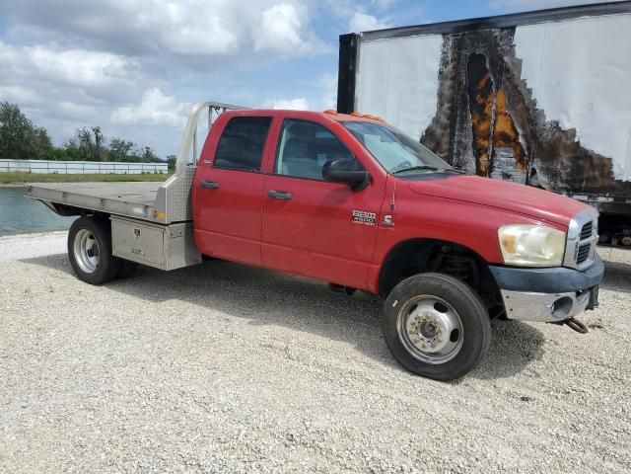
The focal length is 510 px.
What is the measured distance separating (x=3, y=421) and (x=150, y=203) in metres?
2.91

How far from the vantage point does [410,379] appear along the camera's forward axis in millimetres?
3922

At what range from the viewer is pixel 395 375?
3.98 m

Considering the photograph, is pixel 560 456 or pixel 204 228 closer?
pixel 560 456

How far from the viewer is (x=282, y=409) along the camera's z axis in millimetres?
3396

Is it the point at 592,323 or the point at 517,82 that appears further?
the point at 517,82

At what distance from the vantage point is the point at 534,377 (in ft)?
13.4

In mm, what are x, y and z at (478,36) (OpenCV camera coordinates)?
(2356, -2897, 7312)

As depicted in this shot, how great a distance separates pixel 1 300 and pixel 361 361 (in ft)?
13.3

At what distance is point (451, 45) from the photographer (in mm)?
7508

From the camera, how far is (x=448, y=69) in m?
7.55

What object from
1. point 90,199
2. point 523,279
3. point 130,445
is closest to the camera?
point 130,445

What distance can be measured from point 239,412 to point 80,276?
4129 mm

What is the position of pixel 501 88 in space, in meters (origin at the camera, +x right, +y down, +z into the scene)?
(2.66, -2.12, 7.24)

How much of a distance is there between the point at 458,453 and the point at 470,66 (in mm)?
5971

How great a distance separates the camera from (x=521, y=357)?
4438 millimetres

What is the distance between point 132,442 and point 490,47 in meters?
6.81

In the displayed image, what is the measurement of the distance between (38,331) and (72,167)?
60.1 metres

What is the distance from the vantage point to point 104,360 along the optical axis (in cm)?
409

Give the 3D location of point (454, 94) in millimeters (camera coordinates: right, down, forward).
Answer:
(2061, -2120, 7535)

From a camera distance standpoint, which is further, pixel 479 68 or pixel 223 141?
pixel 479 68

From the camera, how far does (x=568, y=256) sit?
3660 mm

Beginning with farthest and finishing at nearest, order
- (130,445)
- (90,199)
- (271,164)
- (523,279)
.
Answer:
(90,199) → (271,164) → (523,279) → (130,445)
